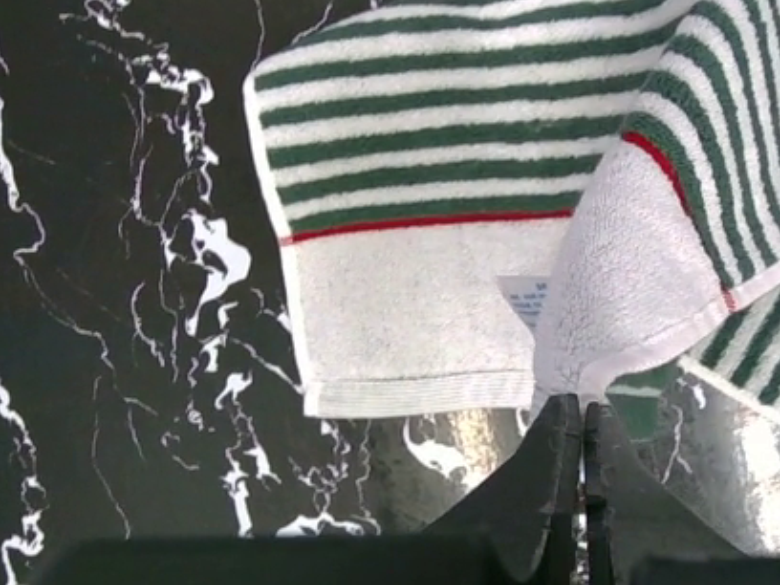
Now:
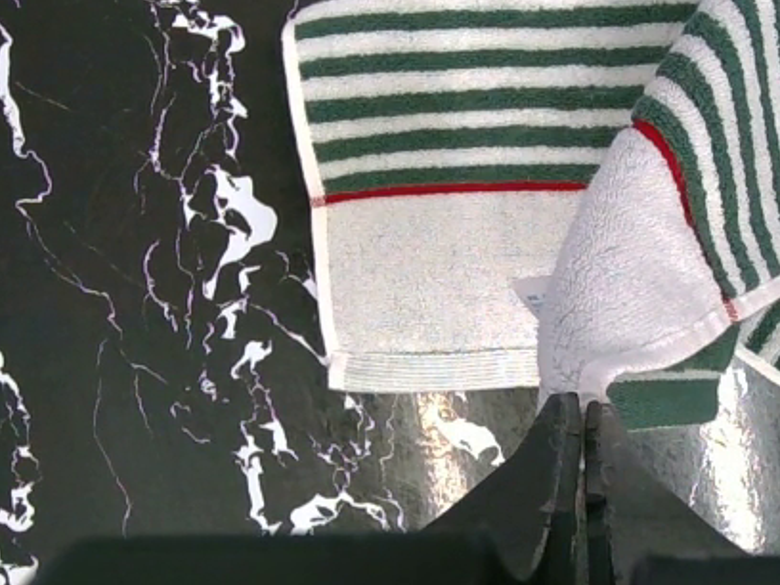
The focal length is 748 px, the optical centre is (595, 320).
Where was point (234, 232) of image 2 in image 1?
[211, 272]
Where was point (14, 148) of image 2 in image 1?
[9, 202]
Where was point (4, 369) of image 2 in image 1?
[11, 407]
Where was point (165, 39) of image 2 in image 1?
[140, 94]
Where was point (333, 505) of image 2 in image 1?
[315, 525]
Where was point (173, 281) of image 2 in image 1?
[158, 320]
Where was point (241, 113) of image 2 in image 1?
[213, 161]
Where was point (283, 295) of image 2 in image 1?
[260, 329]
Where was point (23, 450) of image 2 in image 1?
[31, 480]
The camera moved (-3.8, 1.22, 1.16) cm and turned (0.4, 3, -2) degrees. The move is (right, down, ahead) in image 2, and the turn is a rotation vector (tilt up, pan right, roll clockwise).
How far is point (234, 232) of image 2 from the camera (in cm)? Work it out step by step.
Match in image 1: (211, 272)
Lens distortion: small
With the camera's turn undone = (211, 272) rotated by (-0.4, -3, 2) degrees = (162, 261)
Disparity in x = 162 − 234 = -72 px
Pixels from centre = 162 − 595 = -433 px
Depth = (focal length × move right − pixels from centre × move ahead) / disparity = (748 × (-3.8) − (-433) × 1.16) / (-72) = (-2842.4 − (-502.28)) / (-72) = -2340.12 / (-72) = 32.5 cm
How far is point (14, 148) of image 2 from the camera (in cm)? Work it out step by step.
Match in image 1: (9, 202)
Lens distortion: too large to triangulate
Depth by eye ≈ 32.0 cm
